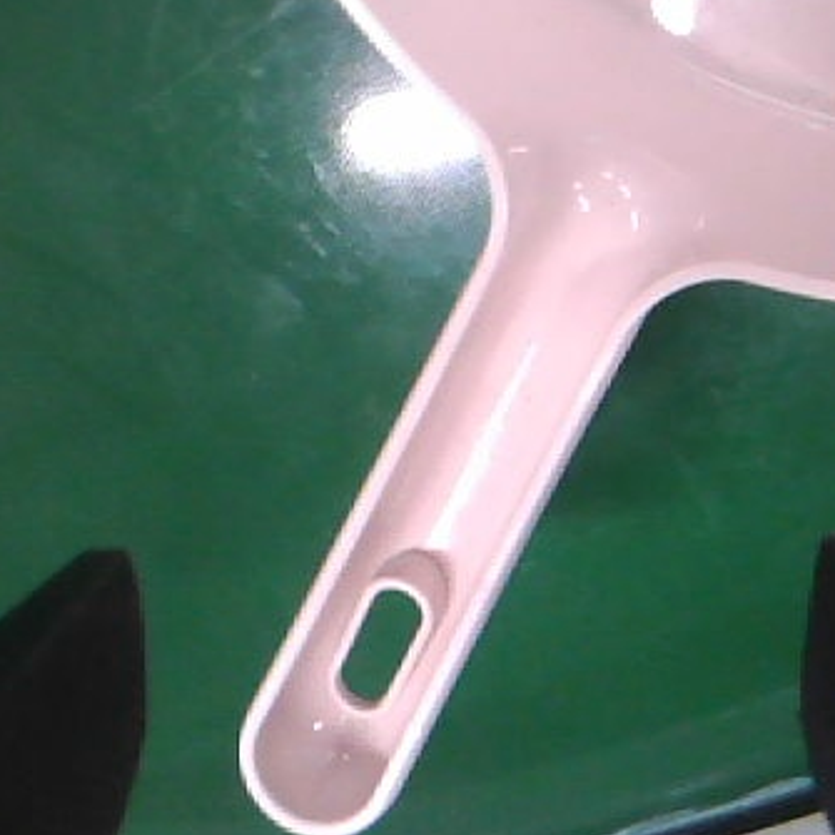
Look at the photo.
max dimension of the handle near (564, 285) - 5 inches
the handle near (564, 285) width estimate - 1 inch
the handle near (564, 285) distance to camera - 8 inches
